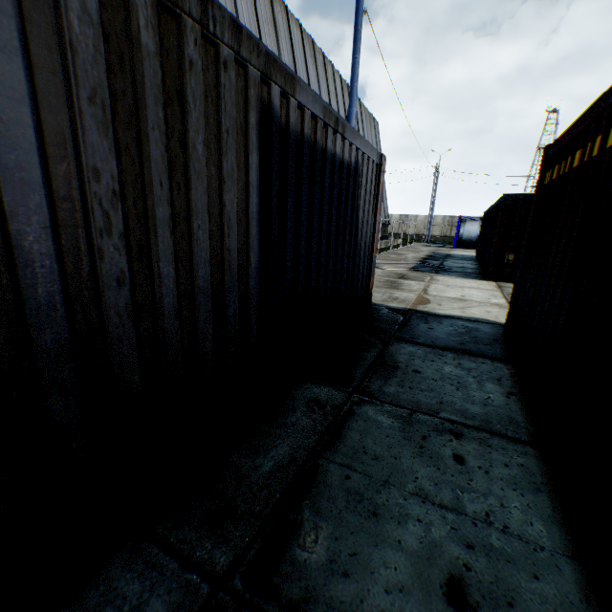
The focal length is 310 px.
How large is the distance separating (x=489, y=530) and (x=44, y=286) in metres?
2.71

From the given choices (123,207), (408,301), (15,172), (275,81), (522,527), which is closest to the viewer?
(15,172)

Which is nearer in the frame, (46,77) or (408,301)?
(46,77)

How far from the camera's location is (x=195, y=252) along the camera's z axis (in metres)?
2.00

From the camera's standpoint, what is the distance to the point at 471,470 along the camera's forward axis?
2.31 meters

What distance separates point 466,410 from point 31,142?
12.1 ft

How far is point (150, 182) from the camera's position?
1648 mm

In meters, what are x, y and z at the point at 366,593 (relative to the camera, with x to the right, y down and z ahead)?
(0.30, 1.42, 1.51)

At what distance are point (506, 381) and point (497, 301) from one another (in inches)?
197

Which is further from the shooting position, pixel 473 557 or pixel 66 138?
pixel 473 557

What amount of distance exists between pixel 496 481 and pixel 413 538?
0.88 metres

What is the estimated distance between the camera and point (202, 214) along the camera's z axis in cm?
201

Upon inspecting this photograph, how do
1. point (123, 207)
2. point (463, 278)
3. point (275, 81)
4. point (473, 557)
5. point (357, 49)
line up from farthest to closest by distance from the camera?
point (463, 278) > point (357, 49) > point (275, 81) > point (473, 557) > point (123, 207)

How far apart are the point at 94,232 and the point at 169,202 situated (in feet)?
1.55

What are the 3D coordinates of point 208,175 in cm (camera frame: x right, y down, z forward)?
(-64, -87, 203)

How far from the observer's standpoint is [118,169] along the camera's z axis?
1.50 meters

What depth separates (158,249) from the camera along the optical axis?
5.75ft

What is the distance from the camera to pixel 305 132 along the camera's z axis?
3.03m

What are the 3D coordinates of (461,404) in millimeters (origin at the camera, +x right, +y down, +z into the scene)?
(1613, 1027, 3176)

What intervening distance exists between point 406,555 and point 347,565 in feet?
1.13

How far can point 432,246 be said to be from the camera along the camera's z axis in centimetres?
3139

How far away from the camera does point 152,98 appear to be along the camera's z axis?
5.20 ft

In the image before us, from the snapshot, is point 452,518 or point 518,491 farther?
point 518,491
